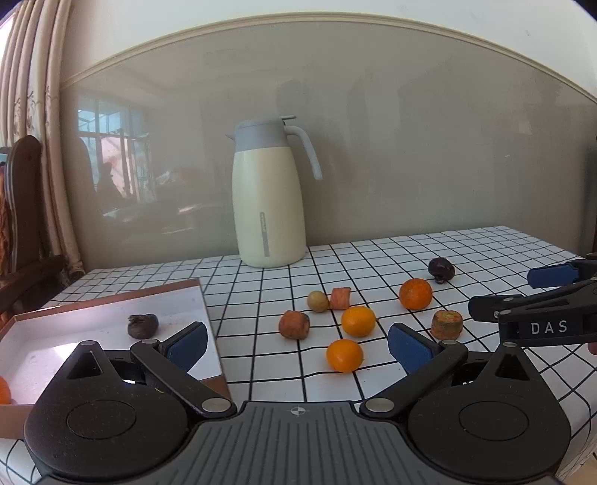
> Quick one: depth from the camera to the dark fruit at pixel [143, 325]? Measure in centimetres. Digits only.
29.2
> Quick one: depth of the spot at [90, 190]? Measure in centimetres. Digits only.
56.3
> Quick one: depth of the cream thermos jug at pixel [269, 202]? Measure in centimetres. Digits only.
47.0
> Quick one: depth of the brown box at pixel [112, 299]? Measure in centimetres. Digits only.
32.0
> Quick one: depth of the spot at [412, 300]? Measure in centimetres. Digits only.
31.1
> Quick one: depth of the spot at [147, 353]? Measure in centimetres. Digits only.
8.2
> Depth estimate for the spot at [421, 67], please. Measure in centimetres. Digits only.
52.3
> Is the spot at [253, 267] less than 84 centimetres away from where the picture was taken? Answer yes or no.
yes
